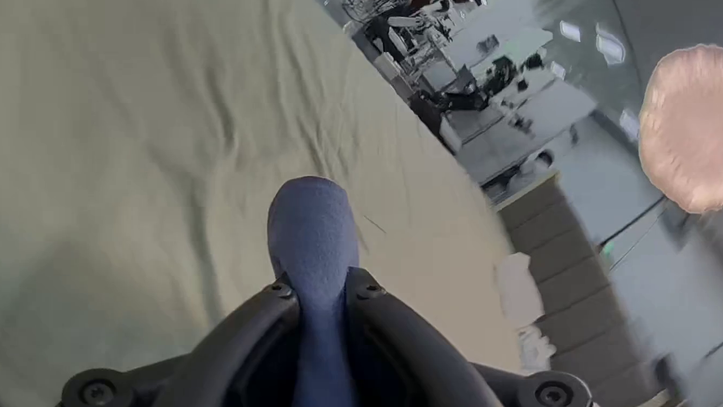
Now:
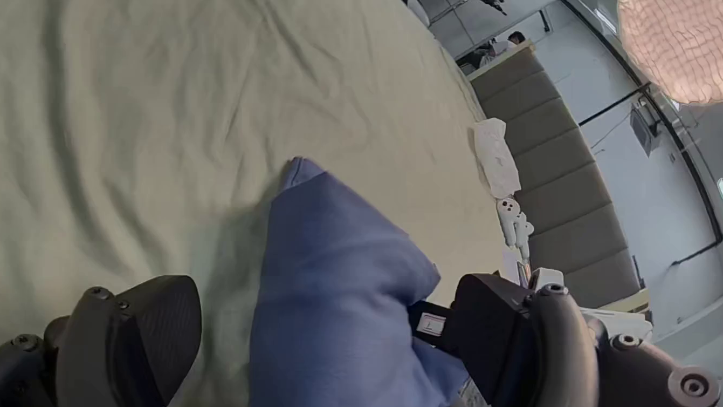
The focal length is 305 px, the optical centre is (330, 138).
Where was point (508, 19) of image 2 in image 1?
[536, 141]
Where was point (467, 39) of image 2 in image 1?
[496, 162]
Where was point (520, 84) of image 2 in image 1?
[545, 213]
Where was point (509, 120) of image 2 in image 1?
[534, 249]
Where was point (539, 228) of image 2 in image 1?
[561, 348]
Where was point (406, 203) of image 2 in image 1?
hidden
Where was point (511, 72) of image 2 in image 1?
[537, 201]
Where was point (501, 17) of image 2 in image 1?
[529, 140]
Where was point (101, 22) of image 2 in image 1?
[228, 221]
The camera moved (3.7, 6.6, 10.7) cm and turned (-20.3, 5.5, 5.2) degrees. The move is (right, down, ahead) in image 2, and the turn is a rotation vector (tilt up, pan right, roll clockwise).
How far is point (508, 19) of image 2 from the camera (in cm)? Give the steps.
In image 1: (536, 141)
Lens distortion: too large to triangulate
Depth ≈ 257.8 cm
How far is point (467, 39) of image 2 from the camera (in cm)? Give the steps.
In image 1: (496, 162)
Lens distortion: too large to triangulate
Depth ≈ 292.3 cm
